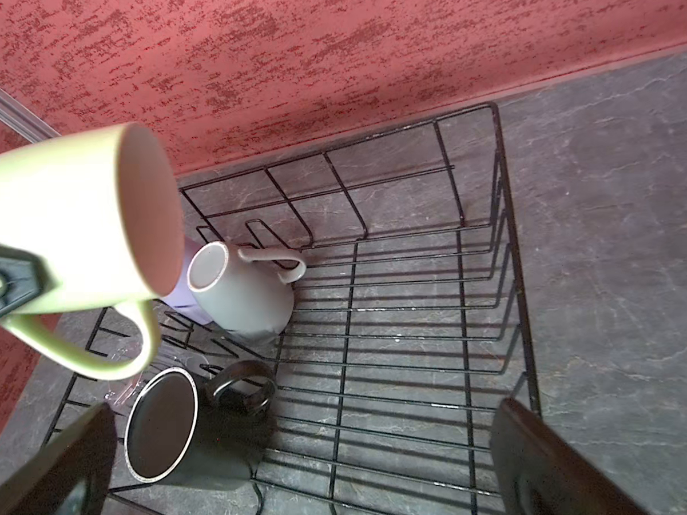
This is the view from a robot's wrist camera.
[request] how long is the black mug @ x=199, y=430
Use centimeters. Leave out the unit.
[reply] 12.9
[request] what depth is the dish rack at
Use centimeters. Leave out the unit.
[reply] 36.9
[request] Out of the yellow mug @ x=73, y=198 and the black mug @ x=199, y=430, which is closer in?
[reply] yellow mug
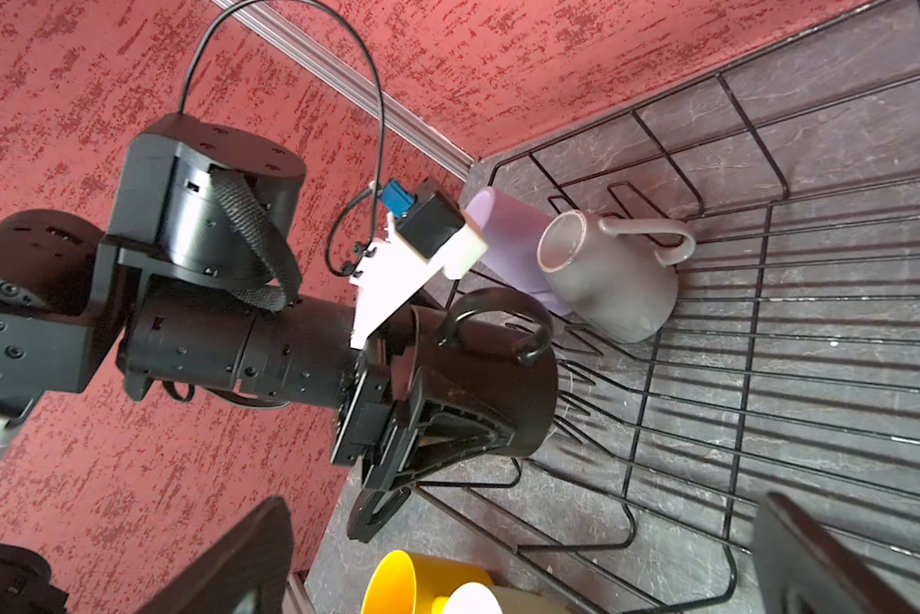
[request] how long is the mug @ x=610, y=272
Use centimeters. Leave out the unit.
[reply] 12.1
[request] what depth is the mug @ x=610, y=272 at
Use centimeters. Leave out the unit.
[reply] 36.1
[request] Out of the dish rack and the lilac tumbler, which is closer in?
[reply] dish rack
